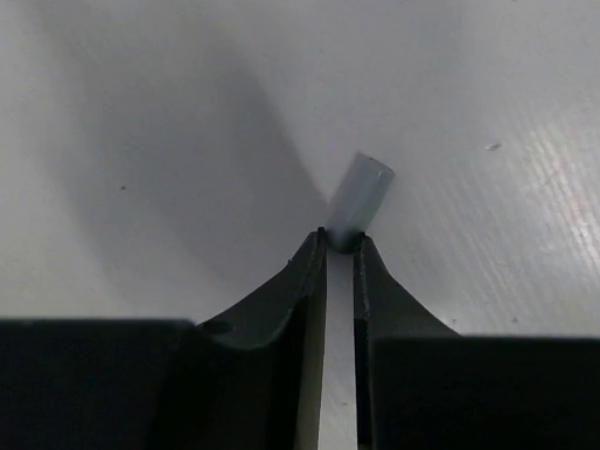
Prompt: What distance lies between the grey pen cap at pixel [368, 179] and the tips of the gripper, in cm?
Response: My estimate: 2 centimetres.

